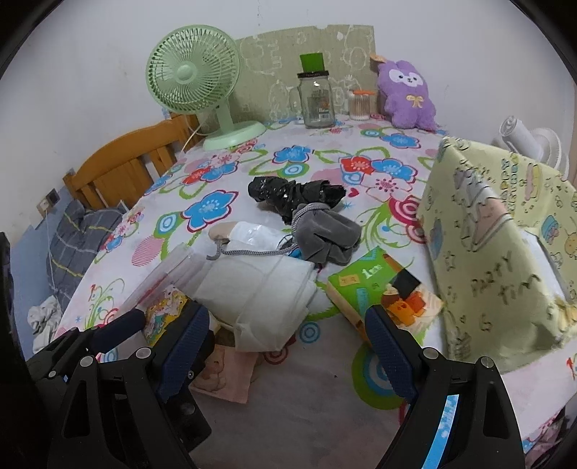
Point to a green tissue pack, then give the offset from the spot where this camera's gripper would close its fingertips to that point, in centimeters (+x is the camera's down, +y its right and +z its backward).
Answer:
(378,288), offset (-0.9, 5.9, -0.6)

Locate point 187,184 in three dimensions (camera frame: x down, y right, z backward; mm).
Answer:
(-117, -183, -372)

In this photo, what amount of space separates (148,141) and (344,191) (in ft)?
2.441

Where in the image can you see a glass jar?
(317, 101)

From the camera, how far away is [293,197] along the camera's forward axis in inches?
8.96

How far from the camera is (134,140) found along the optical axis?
1.977 ft

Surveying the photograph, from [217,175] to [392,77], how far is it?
0.473 meters

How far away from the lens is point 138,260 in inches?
9.70

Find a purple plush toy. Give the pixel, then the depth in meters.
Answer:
[407,93], 0.367 meters

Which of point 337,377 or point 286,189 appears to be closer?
point 337,377

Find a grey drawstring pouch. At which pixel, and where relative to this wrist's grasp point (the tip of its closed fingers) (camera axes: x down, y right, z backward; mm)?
(325, 231), offset (-49, 28, -36)

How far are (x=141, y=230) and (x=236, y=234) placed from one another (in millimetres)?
200

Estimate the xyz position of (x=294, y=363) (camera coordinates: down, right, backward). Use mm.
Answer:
(79, 5, -137)

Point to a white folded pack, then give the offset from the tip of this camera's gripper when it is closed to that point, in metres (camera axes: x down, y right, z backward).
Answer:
(260,288), offset (-0.007, -0.020, -0.026)

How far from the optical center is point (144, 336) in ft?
0.502

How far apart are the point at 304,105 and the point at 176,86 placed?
11.19 inches

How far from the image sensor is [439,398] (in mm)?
44

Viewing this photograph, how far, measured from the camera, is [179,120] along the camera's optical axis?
0.550 meters

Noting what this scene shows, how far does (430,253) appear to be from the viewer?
17.5 cm

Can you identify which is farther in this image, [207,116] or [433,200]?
[207,116]

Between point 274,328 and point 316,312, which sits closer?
point 274,328

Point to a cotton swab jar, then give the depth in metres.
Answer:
(361, 105), 0.449 metres

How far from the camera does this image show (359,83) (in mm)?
468
